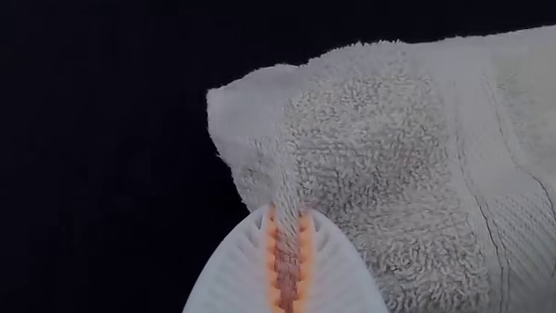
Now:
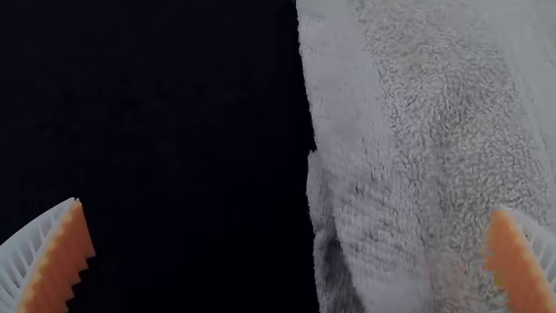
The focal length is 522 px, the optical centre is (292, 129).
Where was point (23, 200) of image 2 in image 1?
out of view
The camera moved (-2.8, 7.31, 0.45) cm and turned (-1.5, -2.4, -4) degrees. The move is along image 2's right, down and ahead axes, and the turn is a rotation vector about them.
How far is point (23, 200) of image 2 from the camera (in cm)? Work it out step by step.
Same point in image 1: out of view, so can't triangulate
Depth by eye: about 15.2 cm
